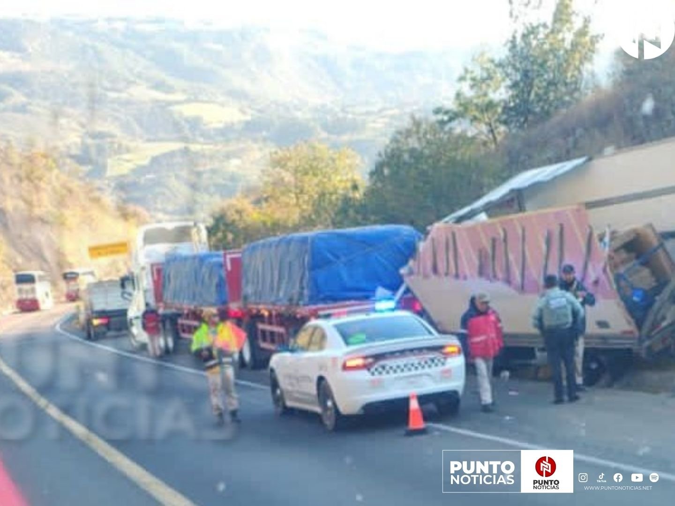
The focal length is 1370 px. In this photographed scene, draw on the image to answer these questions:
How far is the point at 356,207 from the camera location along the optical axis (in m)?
45.4

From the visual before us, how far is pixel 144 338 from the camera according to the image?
142 feet

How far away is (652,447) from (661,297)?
20.2ft

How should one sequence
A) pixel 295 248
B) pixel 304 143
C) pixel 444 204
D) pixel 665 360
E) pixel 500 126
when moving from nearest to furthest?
pixel 665 360 → pixel 295 248 → pixel 444 204 → pixel 500 126 → pixel 304 143

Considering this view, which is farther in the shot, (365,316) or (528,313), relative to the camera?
(528,313)

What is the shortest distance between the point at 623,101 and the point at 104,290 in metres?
24.3

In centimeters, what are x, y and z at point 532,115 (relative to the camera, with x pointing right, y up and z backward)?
(739, 523, -5175)

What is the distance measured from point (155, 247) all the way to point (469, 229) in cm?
2207

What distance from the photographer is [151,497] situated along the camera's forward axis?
12625 mm

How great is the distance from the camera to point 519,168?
43.9m

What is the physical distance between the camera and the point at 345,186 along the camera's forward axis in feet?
239

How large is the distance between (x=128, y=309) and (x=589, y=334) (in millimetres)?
32450

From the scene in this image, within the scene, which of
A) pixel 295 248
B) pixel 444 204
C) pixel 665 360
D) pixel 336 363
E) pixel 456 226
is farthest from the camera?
pixel 444 204

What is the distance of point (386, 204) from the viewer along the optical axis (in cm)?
4250

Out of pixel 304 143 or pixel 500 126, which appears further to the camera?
pixel 304 143

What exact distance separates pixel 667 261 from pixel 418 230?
1931 cm

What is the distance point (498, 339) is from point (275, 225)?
49989 mm

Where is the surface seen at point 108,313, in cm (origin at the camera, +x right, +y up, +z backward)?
(-938, -249, -5606)

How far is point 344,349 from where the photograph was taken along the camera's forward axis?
54.4ft

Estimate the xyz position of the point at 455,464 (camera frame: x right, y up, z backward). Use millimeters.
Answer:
(1126, -2016, -13047)

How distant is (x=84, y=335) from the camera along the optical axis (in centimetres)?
5934

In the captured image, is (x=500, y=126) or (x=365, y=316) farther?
(x=500, y=126)

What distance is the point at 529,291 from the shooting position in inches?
843
